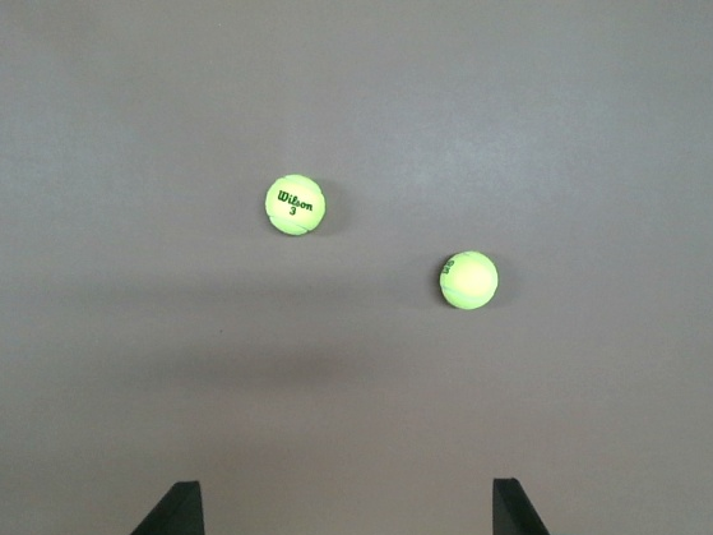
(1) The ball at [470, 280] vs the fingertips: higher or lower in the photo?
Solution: higher
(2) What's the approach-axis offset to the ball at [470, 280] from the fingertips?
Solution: 41.0 centimetres
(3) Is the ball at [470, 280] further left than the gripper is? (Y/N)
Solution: N
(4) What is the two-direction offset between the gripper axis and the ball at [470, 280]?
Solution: 11.7 centimetres to the right / 4.5 centimetres up
